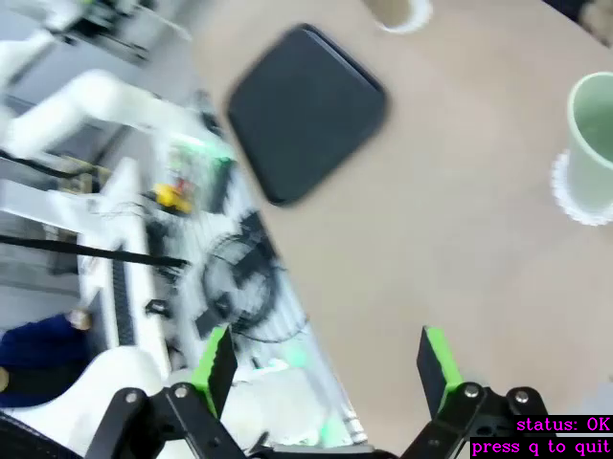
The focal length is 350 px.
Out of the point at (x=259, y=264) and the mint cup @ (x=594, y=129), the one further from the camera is the point at (x=259, y=264).
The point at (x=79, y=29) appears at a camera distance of 264.8 centimeters.
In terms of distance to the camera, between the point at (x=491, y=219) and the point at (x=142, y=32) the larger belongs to the point at (x=142, y=32).
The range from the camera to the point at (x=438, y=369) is 10.5 centimeters.
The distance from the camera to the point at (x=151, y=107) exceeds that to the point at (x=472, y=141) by 43.0 centimeters.
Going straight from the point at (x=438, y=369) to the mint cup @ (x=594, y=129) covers 34.1 centimeters.
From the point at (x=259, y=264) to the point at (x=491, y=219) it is 51.1 centimeters.
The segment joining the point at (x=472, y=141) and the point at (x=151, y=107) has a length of 79.9 centimeters.
